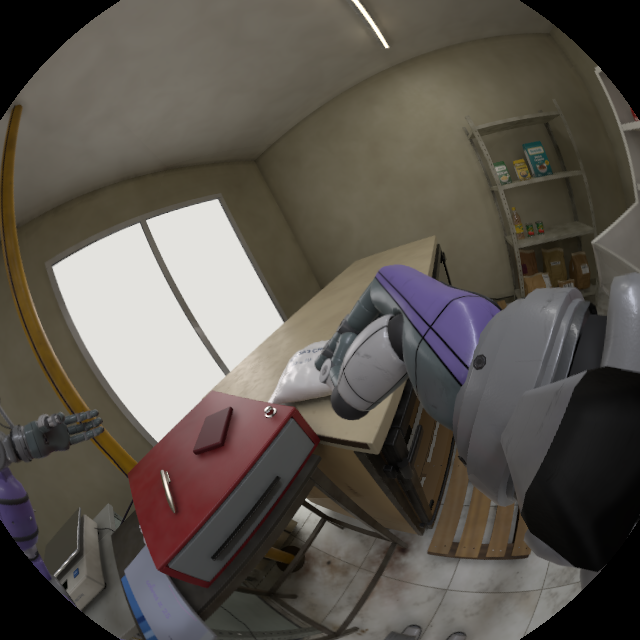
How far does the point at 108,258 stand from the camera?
3.680 ft

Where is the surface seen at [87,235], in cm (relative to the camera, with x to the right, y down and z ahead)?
(-174.8, -63.5, 97.3)

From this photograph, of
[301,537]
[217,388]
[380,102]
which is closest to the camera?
[217,388]

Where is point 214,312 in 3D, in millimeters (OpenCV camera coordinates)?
(-909, -65, 1814)

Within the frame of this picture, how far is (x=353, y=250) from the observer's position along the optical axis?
2.49 metres

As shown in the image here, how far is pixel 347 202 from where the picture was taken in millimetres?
2212

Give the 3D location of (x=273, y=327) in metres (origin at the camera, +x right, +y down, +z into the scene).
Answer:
(-0.477, 0.077, 2.296)

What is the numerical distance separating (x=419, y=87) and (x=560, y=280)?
2.19 m

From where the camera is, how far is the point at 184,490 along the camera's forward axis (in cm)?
24.6

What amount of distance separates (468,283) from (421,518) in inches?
85.57

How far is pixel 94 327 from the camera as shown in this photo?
101.3 cm

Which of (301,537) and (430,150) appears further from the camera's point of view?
(430,150)

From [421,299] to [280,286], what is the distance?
247.1cm

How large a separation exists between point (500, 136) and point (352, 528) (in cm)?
295.4

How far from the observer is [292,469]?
318 mm

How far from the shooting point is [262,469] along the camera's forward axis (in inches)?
10.92

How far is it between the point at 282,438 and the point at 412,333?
1.041 ft

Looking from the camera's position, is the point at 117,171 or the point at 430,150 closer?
the point at 117,171

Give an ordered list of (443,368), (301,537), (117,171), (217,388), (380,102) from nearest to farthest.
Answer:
(443,368), (217,388), (301,537), (117,171), (380,102)

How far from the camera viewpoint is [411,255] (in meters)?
1.20

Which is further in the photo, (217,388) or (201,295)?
(201,295)

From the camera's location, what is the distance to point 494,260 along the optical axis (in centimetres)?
172.9

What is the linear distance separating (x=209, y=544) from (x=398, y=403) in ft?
1.33
